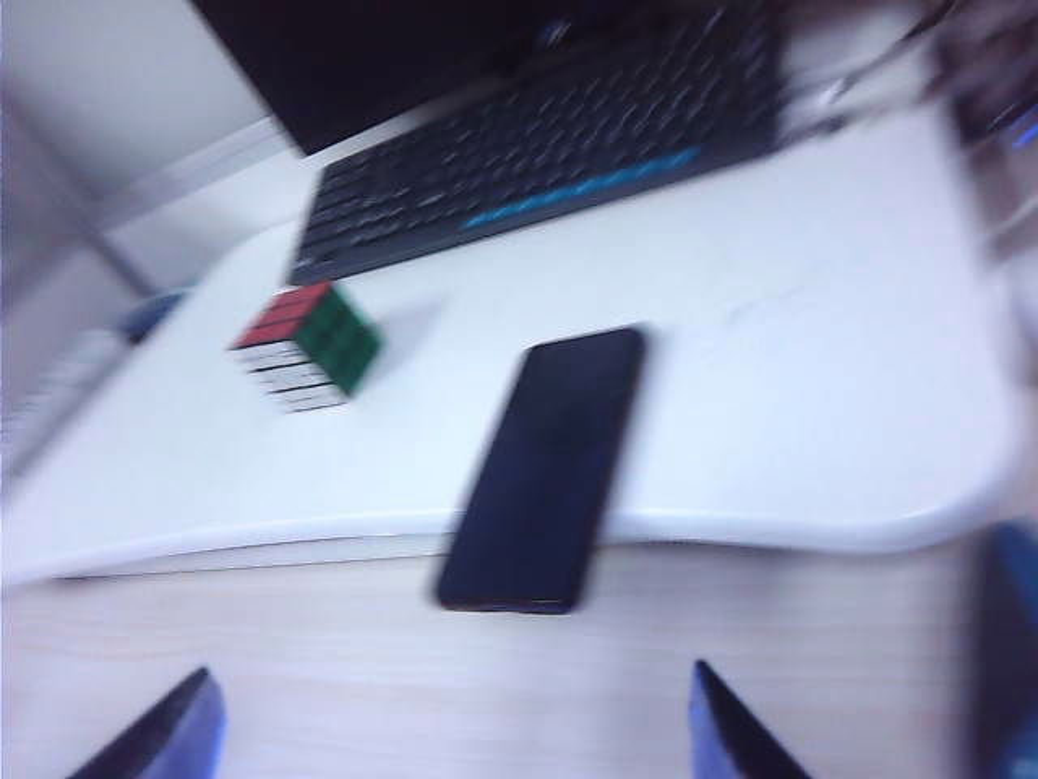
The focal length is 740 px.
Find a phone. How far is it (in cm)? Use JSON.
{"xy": [544, 468], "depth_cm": 32.0}
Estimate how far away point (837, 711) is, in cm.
25.8
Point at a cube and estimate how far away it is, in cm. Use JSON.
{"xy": [310, 344], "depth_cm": 44.8}
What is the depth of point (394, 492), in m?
0.386
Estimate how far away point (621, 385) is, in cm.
33.6
